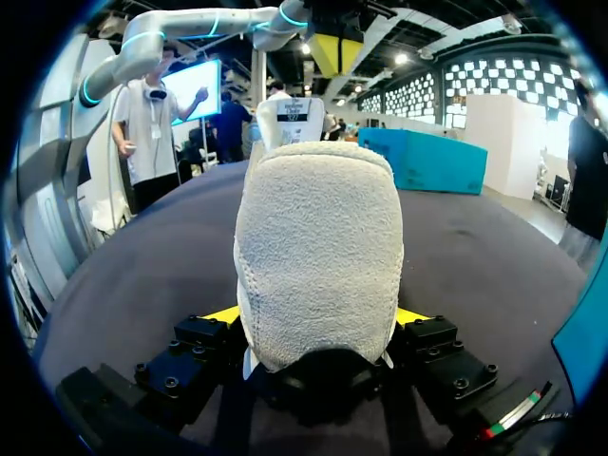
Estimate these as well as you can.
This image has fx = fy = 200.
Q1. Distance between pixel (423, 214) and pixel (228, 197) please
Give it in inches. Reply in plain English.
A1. 15.2 inches

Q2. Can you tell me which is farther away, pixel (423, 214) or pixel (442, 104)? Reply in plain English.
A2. Pixel (442, 104).

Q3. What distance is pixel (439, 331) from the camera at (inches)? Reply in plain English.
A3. Pixel (439, 331) sits about 2.5 inches away.

